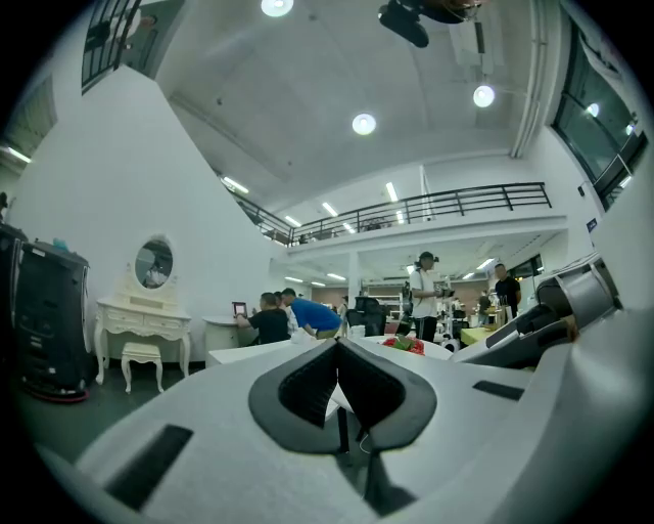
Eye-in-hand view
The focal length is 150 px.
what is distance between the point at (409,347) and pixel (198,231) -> The distance is about 2.54 metres.
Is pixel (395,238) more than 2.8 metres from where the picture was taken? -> yes
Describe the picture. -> A fisheye view of a large, white-walled indoor space with an upper walkway, several people, a white vanity, and black gripper jaws over a white surface in front.
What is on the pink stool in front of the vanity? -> The stool is white, and nothing is on it.
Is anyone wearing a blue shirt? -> Yes, a person leaning over near the middle is wearing a blue shirt.
